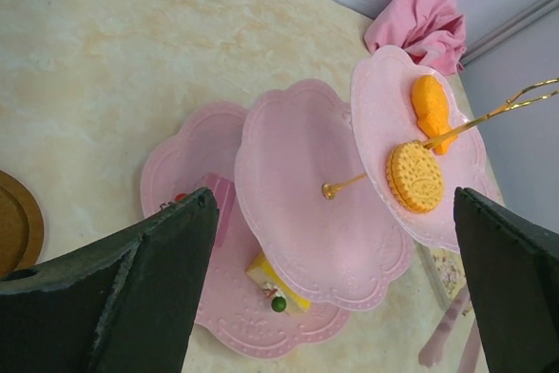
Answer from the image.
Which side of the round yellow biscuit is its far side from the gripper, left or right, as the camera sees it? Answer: right
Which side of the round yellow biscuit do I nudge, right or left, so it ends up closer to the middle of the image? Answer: right
